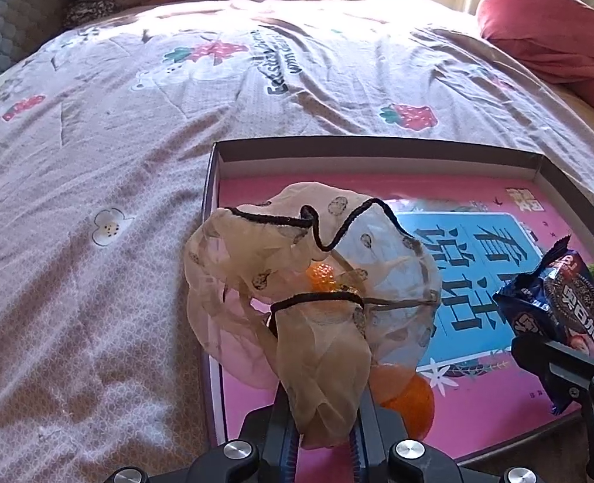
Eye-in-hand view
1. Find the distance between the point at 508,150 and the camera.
Depth: 284 mm.
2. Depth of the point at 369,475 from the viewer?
It's about 66 mm away.
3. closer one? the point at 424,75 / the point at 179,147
The nearer one is the point at 179,147.
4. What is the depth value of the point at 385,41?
540 mm, roughly.
